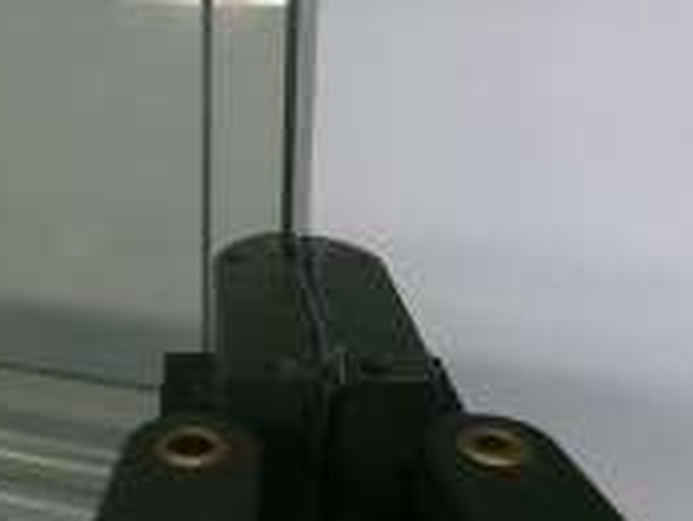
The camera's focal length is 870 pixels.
The real-world distance between pixel (458,182) and pixel (402,290) is approximately 1 inch.
From the viewpoint of this photo, pixel (534,142) is 8 inches away.
The distance from the camera to pixel (418,86) is 8 inches.
